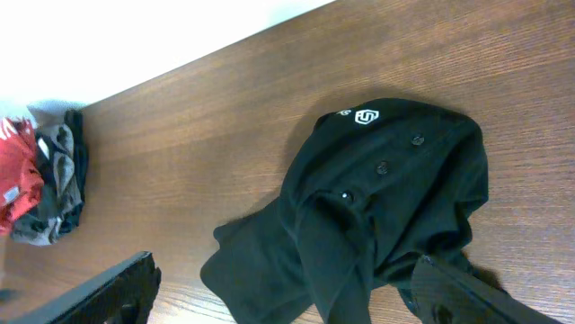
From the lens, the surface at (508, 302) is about 62 mm away.
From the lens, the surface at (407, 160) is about 253 mm away.
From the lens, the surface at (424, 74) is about 310 mm away.
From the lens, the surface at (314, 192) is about 281 mm away.
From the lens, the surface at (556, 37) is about 256 mm away.
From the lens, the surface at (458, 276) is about 75 mm away.
